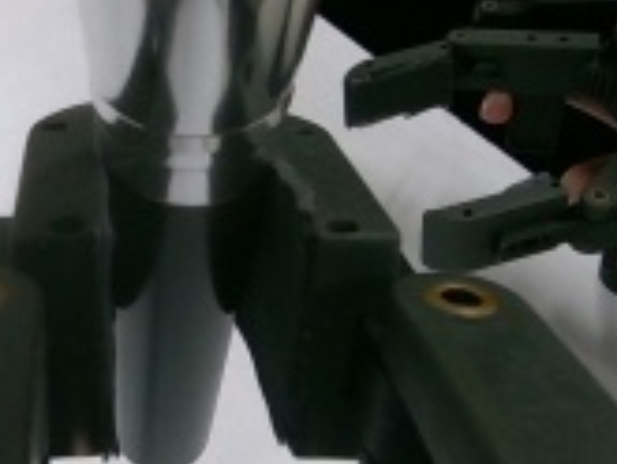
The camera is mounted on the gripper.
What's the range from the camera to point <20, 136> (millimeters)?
Its depth is about 263 mm.
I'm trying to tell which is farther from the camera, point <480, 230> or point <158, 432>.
Point <480, 230> is the more distant one.
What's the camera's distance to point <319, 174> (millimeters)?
It's 98 mm away.
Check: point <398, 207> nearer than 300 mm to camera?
No
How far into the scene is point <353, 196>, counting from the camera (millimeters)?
Its depth is about 94 mm.
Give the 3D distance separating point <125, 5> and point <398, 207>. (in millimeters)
They're about 316 mm apart.
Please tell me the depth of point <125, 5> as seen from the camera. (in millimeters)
It's roughly 75 mm from the lens.
